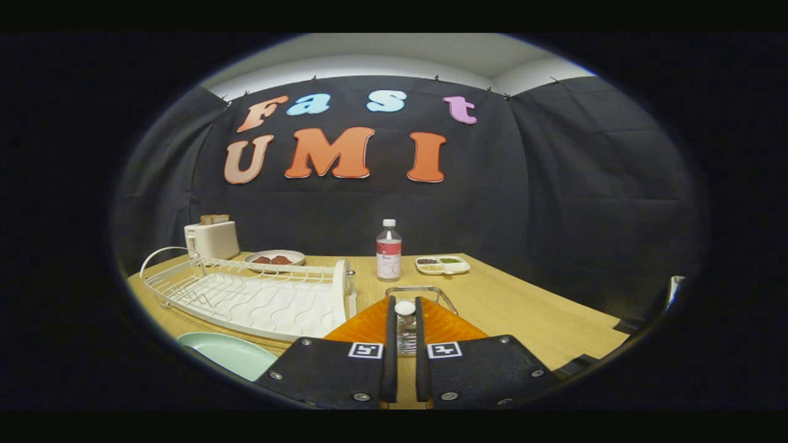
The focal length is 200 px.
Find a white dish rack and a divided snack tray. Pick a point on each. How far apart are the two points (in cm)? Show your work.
White dish rack: pixel (258, 298), depth ≈ 30.3 cm
Divided snack tray: pixel (442, 264), depth ≈ 59.6 cm
Offset in the image plane ≈ 40.8 cm
Depth offset = 59.6 - 30.3 = 29.3 cm
Total distance = √(offset in the image plane² + depth offset²) = √(40.8² + 29.3²) = 50.2 cm
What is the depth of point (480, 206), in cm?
79.6
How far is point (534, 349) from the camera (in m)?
0.18
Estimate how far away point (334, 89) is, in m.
0.69
